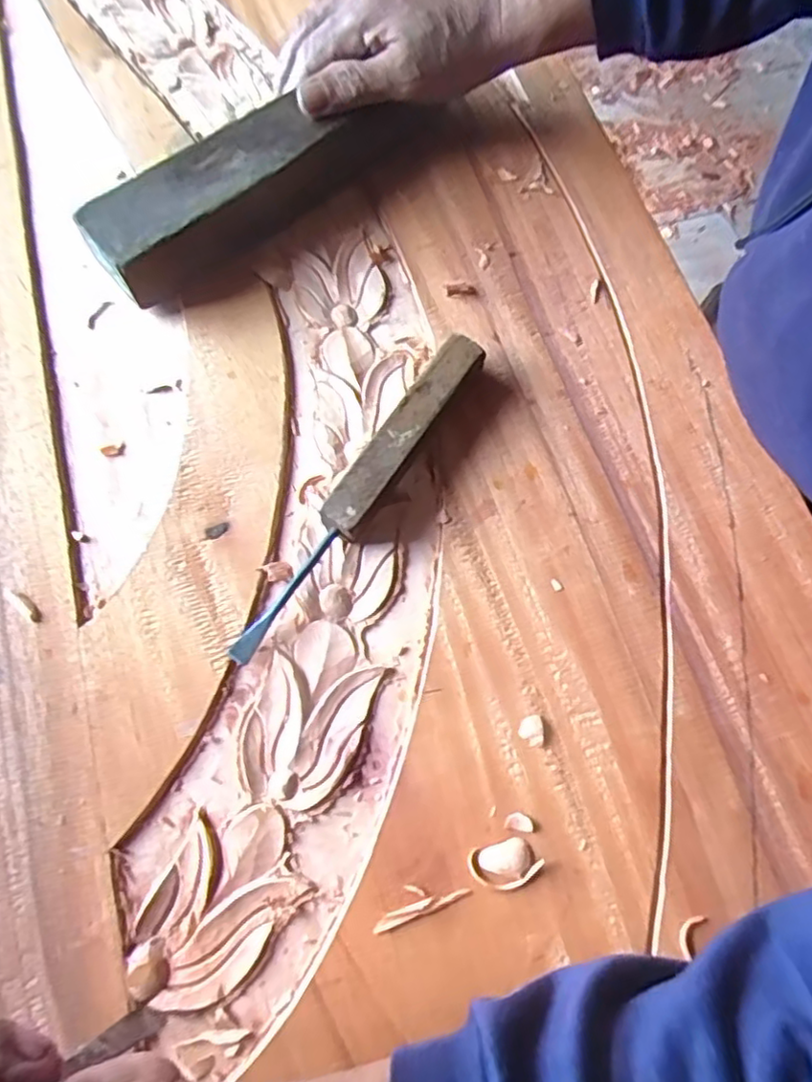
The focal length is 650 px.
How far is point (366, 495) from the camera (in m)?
0.349
